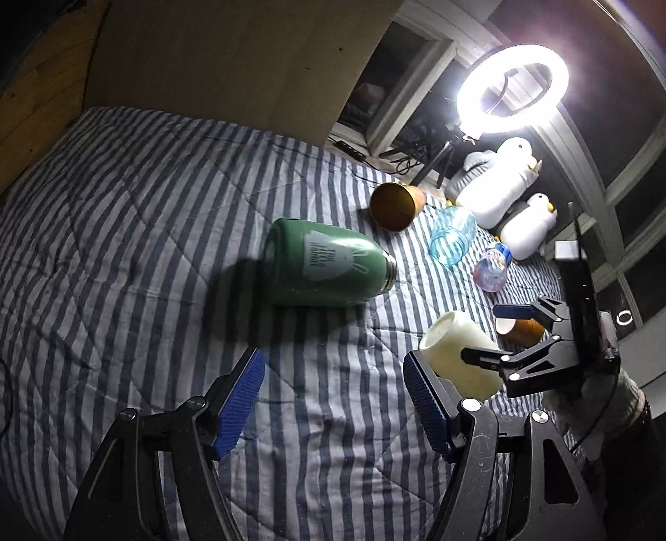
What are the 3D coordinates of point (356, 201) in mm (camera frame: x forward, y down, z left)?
(386, -129, -35)

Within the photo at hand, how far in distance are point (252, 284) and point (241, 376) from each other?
15.6 centimetres

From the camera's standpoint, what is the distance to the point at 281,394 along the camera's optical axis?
0.653ft

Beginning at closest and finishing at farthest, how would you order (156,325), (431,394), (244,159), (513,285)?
(431,394), (156,325), (244,159), (513,285)

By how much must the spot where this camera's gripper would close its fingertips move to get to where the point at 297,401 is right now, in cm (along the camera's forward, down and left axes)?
(6.9, 6.4, 3.0)

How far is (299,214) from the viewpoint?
0.32 meters

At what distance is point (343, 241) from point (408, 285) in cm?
15.8

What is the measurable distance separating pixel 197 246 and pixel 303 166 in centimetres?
22.9

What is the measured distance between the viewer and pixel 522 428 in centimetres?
6.2

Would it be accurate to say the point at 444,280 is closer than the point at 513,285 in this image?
Yes

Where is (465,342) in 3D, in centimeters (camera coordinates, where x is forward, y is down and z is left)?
(23.6, 6.0, -13.7)

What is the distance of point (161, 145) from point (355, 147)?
0.41 m

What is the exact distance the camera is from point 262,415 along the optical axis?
18.3cm

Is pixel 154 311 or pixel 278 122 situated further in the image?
pixel 278 122

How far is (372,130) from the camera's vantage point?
0.52 metres

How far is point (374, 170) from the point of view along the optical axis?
45.9 cm

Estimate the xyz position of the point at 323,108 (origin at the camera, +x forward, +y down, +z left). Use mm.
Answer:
(371, -304, 17)

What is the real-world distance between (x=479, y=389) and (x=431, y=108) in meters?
0.58

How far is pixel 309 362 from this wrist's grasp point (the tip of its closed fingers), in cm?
10.3

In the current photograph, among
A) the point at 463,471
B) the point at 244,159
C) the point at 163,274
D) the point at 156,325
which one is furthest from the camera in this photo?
the point at 244,159

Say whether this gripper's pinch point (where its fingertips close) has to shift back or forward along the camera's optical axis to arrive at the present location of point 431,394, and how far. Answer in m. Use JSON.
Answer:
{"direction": "back", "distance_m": 0.043}

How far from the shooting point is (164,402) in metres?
0.15

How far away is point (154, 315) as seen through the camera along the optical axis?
0.18 m

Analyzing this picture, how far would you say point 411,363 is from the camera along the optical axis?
11.5cm

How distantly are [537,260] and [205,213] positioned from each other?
89.2cm

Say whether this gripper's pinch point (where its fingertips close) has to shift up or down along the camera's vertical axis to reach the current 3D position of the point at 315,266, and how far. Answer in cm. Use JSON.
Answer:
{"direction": "up", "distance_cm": 4.9}

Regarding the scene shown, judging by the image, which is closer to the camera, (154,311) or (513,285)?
(154,311)
